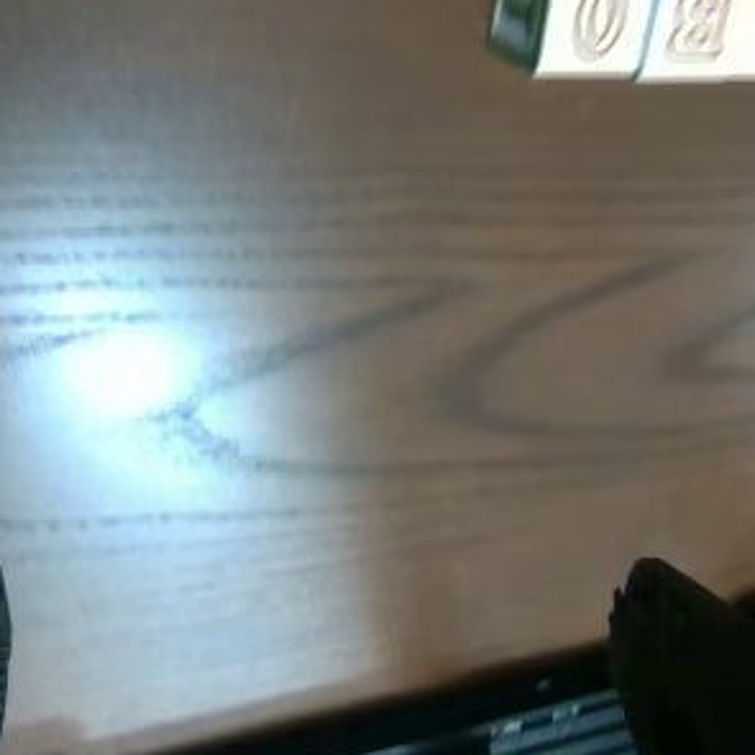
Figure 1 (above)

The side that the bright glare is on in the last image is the left.
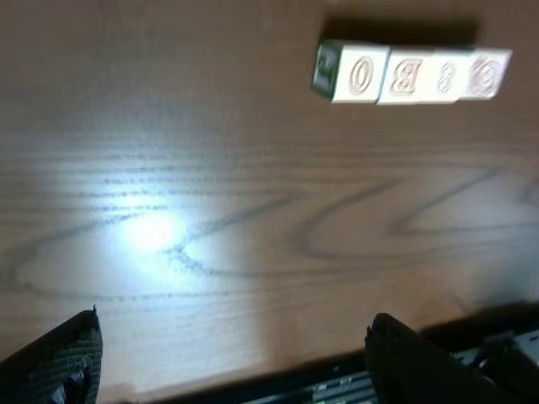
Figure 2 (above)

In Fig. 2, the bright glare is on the left.
